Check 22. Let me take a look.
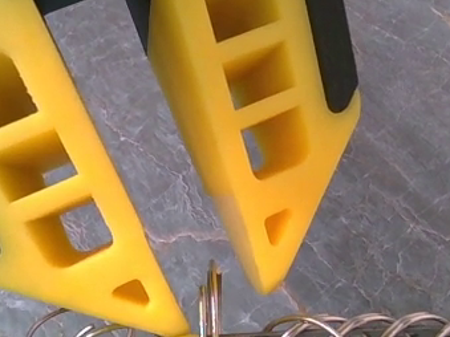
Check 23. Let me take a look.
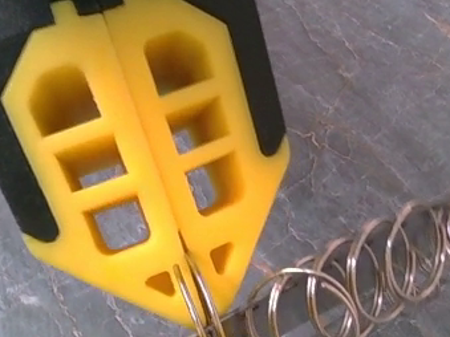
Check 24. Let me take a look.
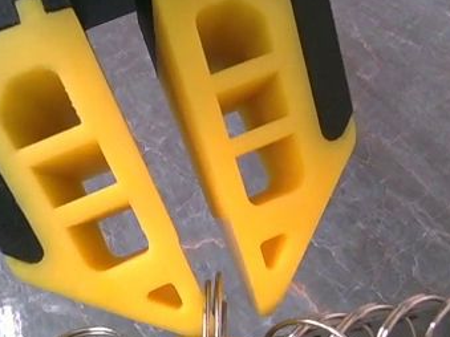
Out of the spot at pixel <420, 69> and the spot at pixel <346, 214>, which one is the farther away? spot at pixel <420, 69>
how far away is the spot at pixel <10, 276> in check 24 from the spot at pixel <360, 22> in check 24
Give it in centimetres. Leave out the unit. 31.8
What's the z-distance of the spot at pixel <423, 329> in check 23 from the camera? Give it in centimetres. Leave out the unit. 27.6
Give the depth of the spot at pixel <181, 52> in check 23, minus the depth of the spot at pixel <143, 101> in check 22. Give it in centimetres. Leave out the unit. -25.9
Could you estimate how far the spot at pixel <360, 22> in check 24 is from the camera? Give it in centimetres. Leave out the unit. 41.8
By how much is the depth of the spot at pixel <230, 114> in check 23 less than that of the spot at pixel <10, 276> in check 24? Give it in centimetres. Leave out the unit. 20.6
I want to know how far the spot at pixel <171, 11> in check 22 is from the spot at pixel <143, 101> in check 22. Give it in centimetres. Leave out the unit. 28.0
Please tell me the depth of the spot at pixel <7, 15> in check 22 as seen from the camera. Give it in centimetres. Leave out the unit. 7.1
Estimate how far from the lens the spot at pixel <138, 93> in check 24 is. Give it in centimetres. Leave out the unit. 38.3
